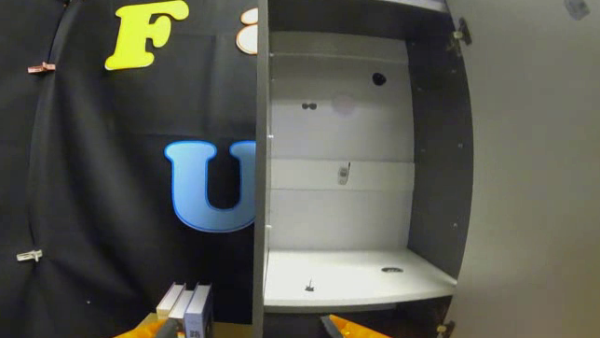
what is distance of point (x=396, y=283) to the camera
(Unit: millimeters) Just the number.
484
Tell me the distance between point (x=424, y=41) and point (x=396, y=283). (Unit: millimeters) Just the number.
592
camera to point (x=424, y=41) distance pls
(Unit: millimeters) Just the number.
607
What is the distance between the camera and point (x=312, y=310) in millimeters? Just the number.
699
From the camera's point of view, which is nearer: point (x=211, y=230) or point (x=261, y=241)?
point (x=261, y=241)
Depth estimate for point (x=324, y=227), please. (Unit: millimeters) Just the number.
703
